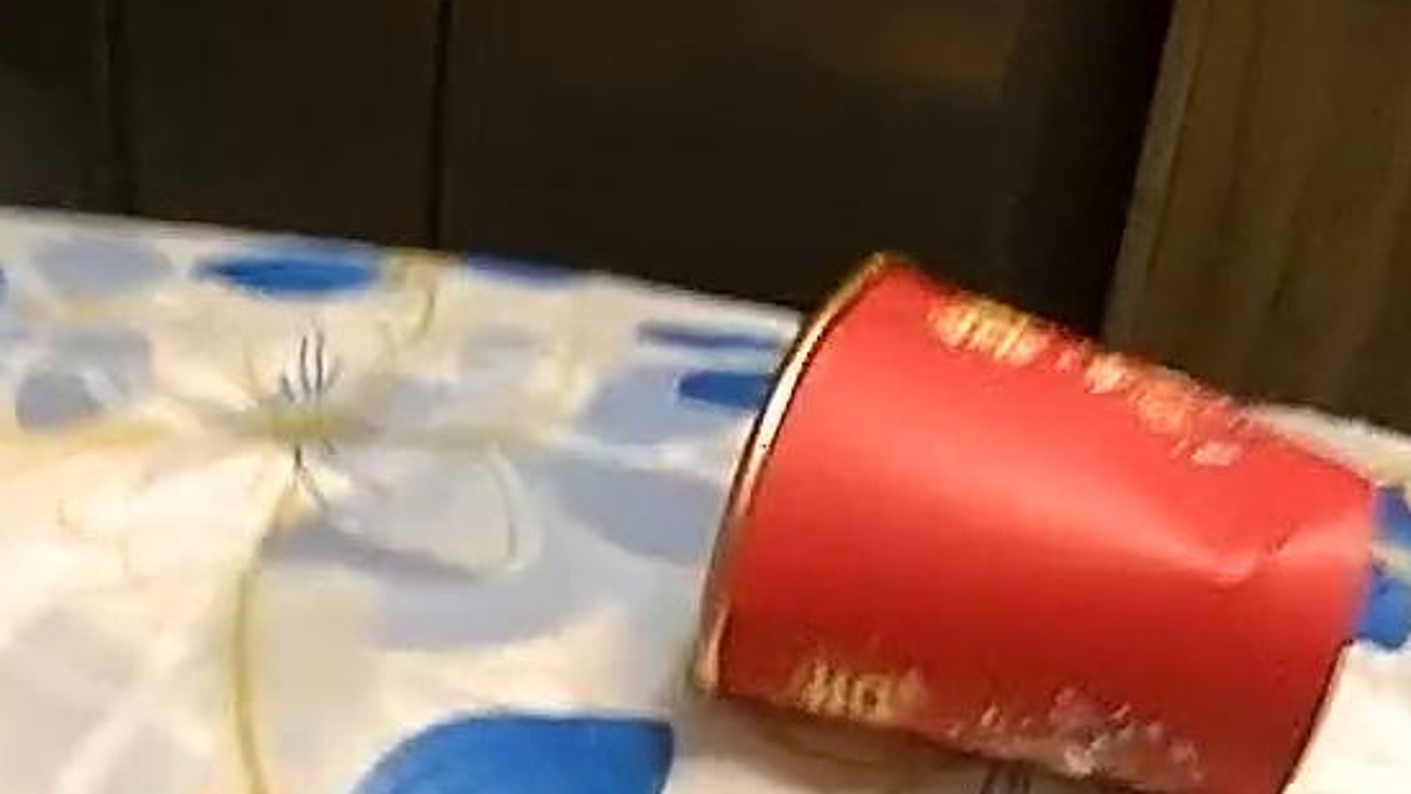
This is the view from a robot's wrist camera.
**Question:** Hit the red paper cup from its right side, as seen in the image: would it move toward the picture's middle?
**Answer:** Yes

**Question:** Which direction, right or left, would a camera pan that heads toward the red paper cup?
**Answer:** Right

